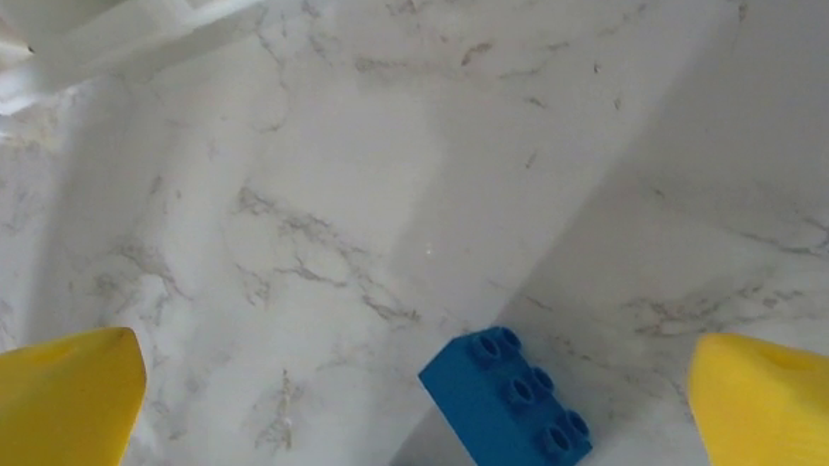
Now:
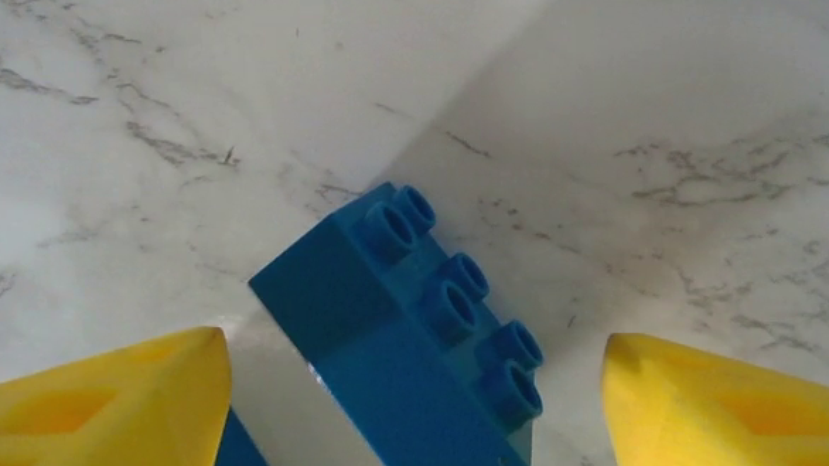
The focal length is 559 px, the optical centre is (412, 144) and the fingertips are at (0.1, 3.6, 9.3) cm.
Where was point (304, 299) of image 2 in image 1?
[444, 385]
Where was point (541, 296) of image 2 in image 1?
[589, 396]
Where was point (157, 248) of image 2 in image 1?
[377, 370]
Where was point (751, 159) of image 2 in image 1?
[700, 306]
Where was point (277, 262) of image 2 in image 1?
[430, 367]
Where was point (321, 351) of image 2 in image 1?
[458, 423]
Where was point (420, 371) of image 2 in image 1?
[499, 424]
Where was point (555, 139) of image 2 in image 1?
[585, 298]
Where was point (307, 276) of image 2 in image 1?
[444, 373]
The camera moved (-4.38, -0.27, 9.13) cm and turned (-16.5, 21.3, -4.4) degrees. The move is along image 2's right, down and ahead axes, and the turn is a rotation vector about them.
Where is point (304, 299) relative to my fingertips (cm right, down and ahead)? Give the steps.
Match in image 1: (444, 385)
Lens distortion: small
Corrected for the turn = (444, 385) rotated by (16.5, -21.3, 4.4) degrees = (222, 211)
Parallax in y = 211 - 299 = -88 px
Pixels from centre = 211 - 144 = 67 px
Depth = (focal length * move down - pixels from centre * move ahead) / parallax = (559 * (-0.27) - 67 * 9.13) / (-88) = (-150.93 - 611.71) / (-88) = -762.64 / (-88) = 8.7 cm
Right of the camera = (x - centre x) * depth / focal length = (304 - 412) * 8.7 / 559 = -1.7 cm
Down from the camera = (y - centre y) * depth / focal length = (299 - 144) * 8.7 / 559 = 2.4 cm
From the fingertips = (right, down, depth) - fingertips = (-1.7, 2.4, 8.7) - (0.1, 3.6, 9.3) = (-1.8, -1.2, -0.6) cm
Between the fingers? maybe
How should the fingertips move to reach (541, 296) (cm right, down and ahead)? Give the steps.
Match in image 1: (589, 396)
Lens distortion: small
Corrected for the turn = (589, 396) rotated by (16.5, -21.3, 4.4) degrees = (358, 217)
Parallax in x = 358 - 541 = -183 px
Pixels from centre = 358 - 412 = -54 px
Depth = (focal length * move right - pixels from centre * move ahead) / parallax = (559 * (-4.38) - (-54) * 9.13) / (-183) = (-2448.42 - (-493.02)) / (-183) = -1955.4 / (-183) = 10.7 cm
Right of the camera = (x - centre x) * depth / focal length = (541 - 412) * 10.7 / 559 = 2.5 cm
Down from the camera = (y - centre y) * depth / focal length = (296 - 144) * 10.7 / 559 = 2.9 cm
From the fingertips = (right, down, depth) - fingertips = (2.5, 2.9, 10.7) - (0.1, 3.6, 9.3) = (2.4, -0.7, 1.4) cm
Between the fingers? no
